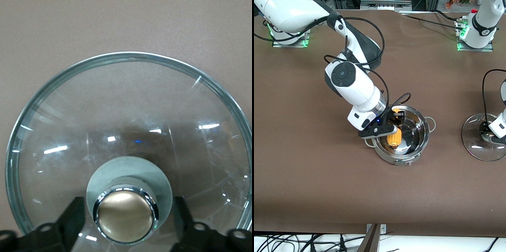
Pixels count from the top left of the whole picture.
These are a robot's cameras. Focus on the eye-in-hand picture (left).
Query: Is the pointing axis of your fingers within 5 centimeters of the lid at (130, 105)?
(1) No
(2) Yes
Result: 1
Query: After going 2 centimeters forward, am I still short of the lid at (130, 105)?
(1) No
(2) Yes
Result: 2
